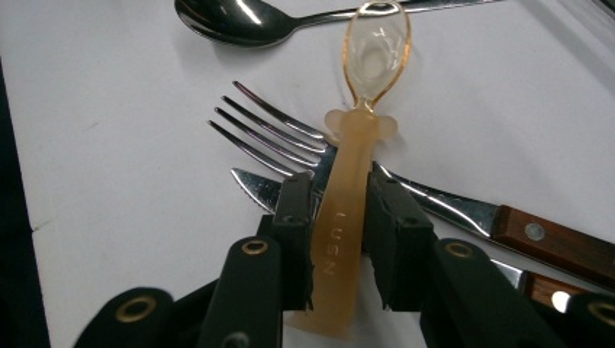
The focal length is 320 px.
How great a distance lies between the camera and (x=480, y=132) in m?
0.12

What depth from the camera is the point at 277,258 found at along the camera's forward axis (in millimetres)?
63

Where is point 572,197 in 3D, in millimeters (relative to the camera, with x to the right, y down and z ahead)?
(96, 9, 113)

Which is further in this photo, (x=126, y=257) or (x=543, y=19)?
(x=543, y=19)

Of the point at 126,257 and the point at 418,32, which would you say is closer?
the point at 126,257

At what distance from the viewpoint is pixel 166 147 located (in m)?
0.13

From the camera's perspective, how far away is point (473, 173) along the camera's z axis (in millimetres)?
118

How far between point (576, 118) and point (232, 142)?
0.451ft

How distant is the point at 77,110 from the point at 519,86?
191 mm

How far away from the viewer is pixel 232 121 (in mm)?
117

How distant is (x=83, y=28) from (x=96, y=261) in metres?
0.12

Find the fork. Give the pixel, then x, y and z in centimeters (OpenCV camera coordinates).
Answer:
(325, 158), at (0.6, -0.5, 10.6)

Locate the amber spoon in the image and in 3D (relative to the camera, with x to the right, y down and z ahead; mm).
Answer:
(358, 155), at (15, -5, 93)

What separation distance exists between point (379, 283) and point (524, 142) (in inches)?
3.52

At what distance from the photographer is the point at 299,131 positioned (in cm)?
12.8

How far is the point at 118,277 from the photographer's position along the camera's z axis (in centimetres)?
11.1

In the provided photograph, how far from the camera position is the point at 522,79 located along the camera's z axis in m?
0.13

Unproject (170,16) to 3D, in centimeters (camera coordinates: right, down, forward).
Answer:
(-6.8, -7.8, 15.6)
